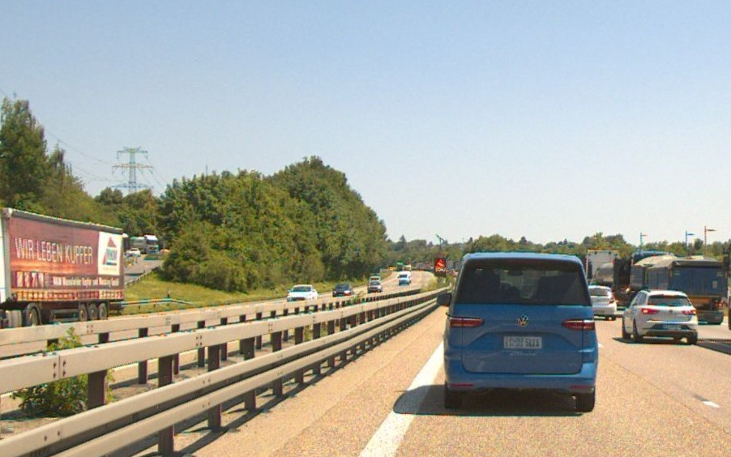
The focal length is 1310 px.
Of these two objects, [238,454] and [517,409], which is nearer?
[238,454]

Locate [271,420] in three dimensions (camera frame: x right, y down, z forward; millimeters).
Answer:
(-1044, 2032, 14722)

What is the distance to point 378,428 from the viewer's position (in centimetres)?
1379

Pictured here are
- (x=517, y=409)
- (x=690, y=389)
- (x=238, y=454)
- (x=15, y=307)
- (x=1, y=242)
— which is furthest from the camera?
(x=15, y=307)

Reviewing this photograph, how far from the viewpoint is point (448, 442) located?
1264 cm

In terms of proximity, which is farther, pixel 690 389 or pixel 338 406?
pixel 690 389

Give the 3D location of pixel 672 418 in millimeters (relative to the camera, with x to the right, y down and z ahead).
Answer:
(3578, 2120, 14980)

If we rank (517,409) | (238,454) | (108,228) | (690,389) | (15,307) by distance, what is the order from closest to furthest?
1. (238,454)
2. (517,409)
3. (690,389)
4. (15,307)
5. (108,228)

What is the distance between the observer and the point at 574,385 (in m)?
14.9

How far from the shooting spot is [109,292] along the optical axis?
54.6 metres

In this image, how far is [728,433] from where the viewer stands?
13.5m

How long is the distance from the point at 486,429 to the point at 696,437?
7.27 ft

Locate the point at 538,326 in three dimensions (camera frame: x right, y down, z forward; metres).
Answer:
(2.00, 1.08, 15.03)

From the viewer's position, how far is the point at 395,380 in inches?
806

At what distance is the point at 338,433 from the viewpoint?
43.7 ft

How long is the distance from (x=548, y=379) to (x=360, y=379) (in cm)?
599

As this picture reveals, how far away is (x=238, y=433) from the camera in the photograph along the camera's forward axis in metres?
13.3

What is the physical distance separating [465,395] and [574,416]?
4.63 feet

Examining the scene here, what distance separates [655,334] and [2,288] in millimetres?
20795

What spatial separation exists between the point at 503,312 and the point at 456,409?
1445mm

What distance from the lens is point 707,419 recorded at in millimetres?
14951

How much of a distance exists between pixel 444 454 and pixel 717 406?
20.4 ft

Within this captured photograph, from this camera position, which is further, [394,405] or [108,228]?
[108,228]
